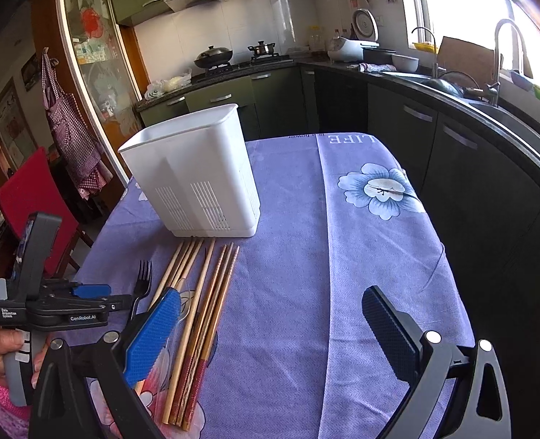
Give the pixel coordinates of any chopsticks. (Use "not visible" if it's out of view.) x=201, y=316
Where in the image do you see the holder, and how far from the camera (in centimeters)? (Use "not visible" if it's out of view.) x=198, y=179, 22 cm
how far between point x=422, y=230 and point x=187, y=409
Report lengths in centimeters. Roughly is fine. 34 cm.
